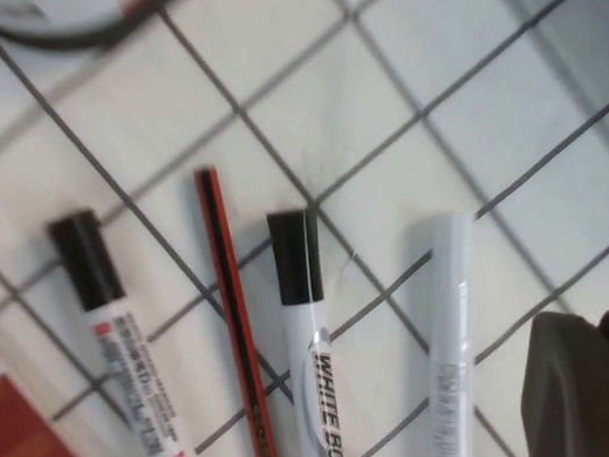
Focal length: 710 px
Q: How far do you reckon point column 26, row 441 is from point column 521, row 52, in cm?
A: About 20.9cm.
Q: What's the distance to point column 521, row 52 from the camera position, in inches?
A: About 9.3in.
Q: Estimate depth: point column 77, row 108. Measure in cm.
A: About 23.1cm.
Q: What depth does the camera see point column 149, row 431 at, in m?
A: About 0.230m.
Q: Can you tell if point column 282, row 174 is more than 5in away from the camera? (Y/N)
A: Y.
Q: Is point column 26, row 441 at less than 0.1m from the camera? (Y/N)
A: N.
